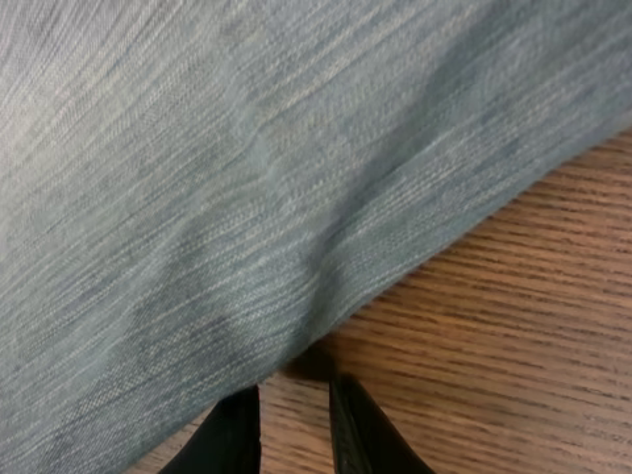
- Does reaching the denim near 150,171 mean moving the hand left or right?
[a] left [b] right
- a
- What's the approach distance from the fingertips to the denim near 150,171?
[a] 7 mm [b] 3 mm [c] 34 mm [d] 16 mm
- c
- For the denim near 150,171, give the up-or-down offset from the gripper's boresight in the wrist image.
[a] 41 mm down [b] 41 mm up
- b
